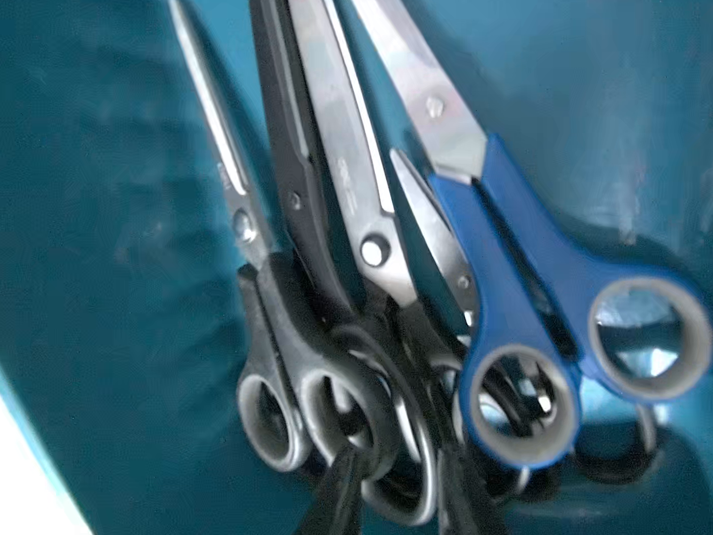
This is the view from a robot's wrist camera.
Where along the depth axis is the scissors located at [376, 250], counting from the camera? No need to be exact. ~4 inches
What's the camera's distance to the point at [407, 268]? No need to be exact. ~4 inches
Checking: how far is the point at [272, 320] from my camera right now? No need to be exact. ~4 inches
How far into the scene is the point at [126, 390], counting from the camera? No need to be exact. ~4 inches
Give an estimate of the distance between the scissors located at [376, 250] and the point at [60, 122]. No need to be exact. ~3 inches
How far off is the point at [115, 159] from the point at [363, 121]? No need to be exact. ~3 inches
